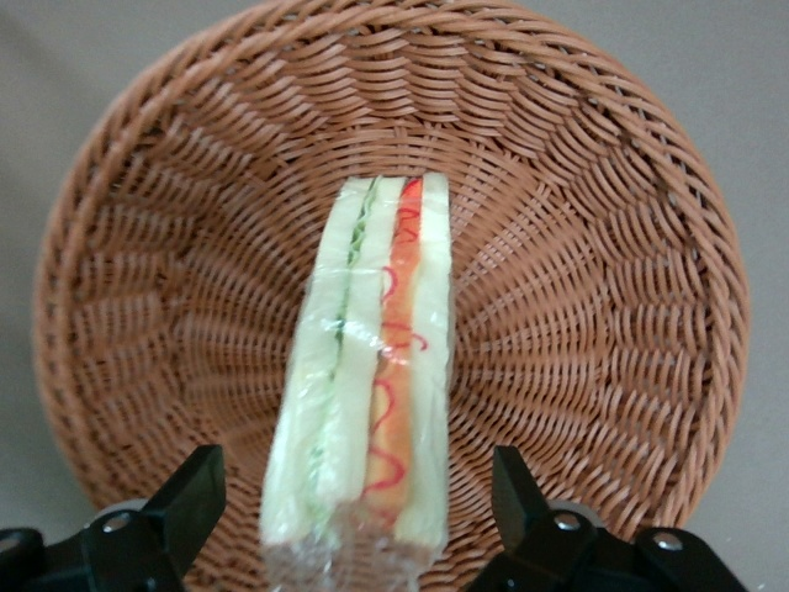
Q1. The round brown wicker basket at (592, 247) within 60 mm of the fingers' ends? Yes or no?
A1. No

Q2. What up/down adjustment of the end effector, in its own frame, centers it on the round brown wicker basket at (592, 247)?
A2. Up: 6.7 cm

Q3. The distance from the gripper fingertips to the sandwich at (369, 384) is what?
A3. 3.5 cm

